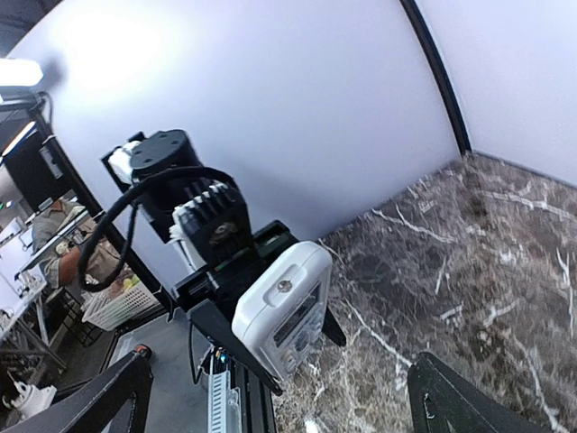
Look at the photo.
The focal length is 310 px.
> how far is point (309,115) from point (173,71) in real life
351 mm
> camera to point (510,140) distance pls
604 mm
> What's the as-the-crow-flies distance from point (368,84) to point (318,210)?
359 mm
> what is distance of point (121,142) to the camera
690 mm
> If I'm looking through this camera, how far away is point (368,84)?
726 mm
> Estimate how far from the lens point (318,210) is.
816 mm
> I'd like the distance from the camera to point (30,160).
714 mm
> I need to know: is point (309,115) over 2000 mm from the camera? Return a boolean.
false
